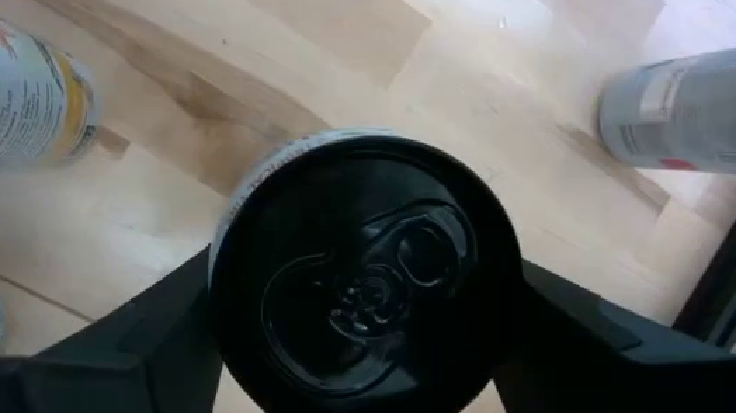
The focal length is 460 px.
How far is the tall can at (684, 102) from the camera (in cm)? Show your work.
True span ≈ 5.2 cm
Edge pixels: (684, 58), (684, 169)
Span in the image = 169 - 58 = 111 px
Depth = focal length · true span / span in the image = 460 · 5.2 / 111 = 21.5 cm
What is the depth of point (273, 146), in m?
0.230
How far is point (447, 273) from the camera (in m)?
0.081
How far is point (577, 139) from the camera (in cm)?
25.4
